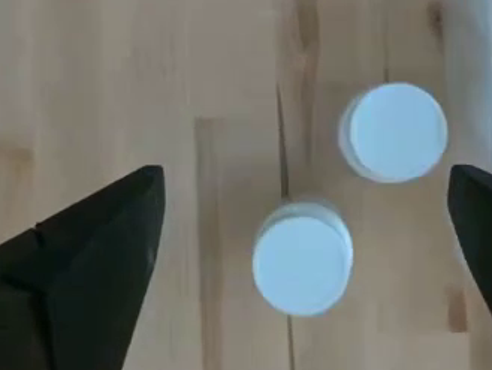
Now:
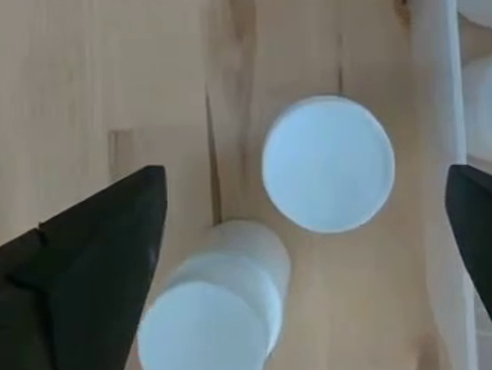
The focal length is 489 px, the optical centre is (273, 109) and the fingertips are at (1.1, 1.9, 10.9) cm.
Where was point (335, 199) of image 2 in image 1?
[404, 156]
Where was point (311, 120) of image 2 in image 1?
[387, 98]
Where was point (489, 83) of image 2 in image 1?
out of view
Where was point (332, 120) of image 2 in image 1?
[403, 98]
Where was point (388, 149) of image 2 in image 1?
[442, 120]
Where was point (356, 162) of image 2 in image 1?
[420, 129]
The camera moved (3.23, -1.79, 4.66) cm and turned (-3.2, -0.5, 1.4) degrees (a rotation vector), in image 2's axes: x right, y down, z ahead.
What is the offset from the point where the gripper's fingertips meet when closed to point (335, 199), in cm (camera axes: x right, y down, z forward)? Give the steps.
Match in image 1: (404, 156)
Lens distortion: small
With the camera's turn undone = (404, 156) rotated by (3.2, 0.5, -1.4) degrees = (409, 125)
Shift in x = 409 − 335 = 74 px
Pixels from centre = 409 − 273 = 136 px
Depth = (focal length × move right − pixels from centre × move ahead) ÷ shift = (489 × 3.23 − 136 × 4.66) ÷ 74 = (1579.47 − 633.76) ÷ 74 = 945.71 ÷ 74 = 12.8 cm
Right of the camera = (x − centre x) × depth ÷ focal length = (335 − 273) × 12.8 ÷ 489 = 1.6 cm
Down from the camera = (y − centre y) × depth ÷ focal length = (199 − 109) × 12.8 ÷ 489 = 2.4 cm
Offset = (right, down, depth) − fingertips = (1.6, 2.4, 12.8) − (1.1, 1.9, 10.9) = (0.5, 0.5, 1.9) cm
Between the fingers? no
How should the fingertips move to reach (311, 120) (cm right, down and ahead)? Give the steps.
Match in image 1: (387, 98)
Lens distortion: small
With the camera's turn undone = (387, 98) rotated by (3.2, 0.5, -1.4) degrees = (391, 68)
Shift in x = 391 − 311 = 80 px
Pixels from centre = 391 − 273 = 118 px
Depth = (focal length × move right − pixels from centre × move ahead) ÷ shift = (489 × 3.23 − 118 × 4.66) ÷ 80 = (1579.47 − 549.88) ÷ 80 = 1029.59 ÷ 80 = 12.9 cm
Right of the camera = (x − centre x) × depth ÷ focal length = (311 − 273) × 12.9 ÷ 489 = 1.0 cm
Down from the camera = (y − centre y) × depth ÷ focal length = (120 − 109) × 12.9 ÷ 489 = 0.3 cm
Offset = (right, down, depth) − fingertips = (1.0, 0.3, 12.9) − (1.1, 1.9, 10.9) = (-0.1, -1.6, 2.0) cm
Between the fingers? no
